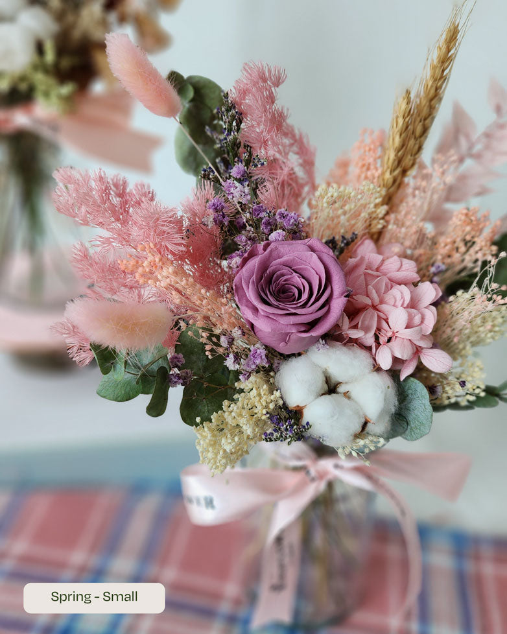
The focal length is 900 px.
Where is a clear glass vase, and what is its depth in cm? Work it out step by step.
Pixel: (325, 553)
Endpoints: (315, 631), (333, 450)
Apparent size = √((333 - 315)² + (631 - 450)²) = 182 px
Real size ≈ 9.4 cm
Distance from the camera = focal length × real size / apparent size = 900 × 9.4 / 182 = 46.5 cm
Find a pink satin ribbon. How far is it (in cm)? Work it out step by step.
Pixel: (301, 493)
Endpoints: (194, 522), (463, 483)
Apparent size = √((463 - 194)² + (522 - 483)²) = 272 px
Real size ≈ 12.9 cm
Distance from the camera = focal length × real size / apparent size = 900 × 12.9 / 272 = 42.7 cm
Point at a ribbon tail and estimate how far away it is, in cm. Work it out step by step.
Pixel: (408, 539)
Endpoints: (372, 473), (416, 598)
Apparent size = √((416 - 372)² + (598 - 473)²) = 133 px
Real size ≈ 6.5 cm
Distance from the camera = focal length × real size / apparent size = 900 × 6.5 / 133 = 44.0 cm
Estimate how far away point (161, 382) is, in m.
0.35
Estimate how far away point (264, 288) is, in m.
0.33
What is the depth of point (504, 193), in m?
0.48
